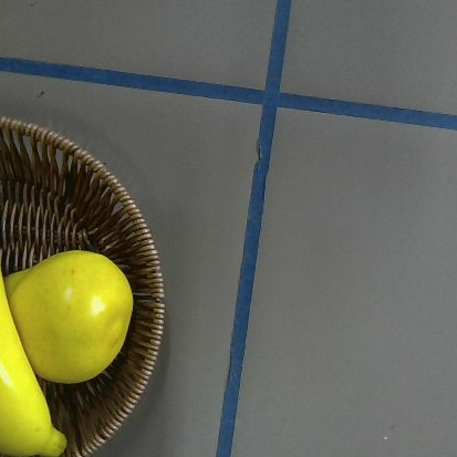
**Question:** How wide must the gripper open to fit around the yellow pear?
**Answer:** 0.064 metres

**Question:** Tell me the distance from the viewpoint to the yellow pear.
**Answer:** 0.277 metres

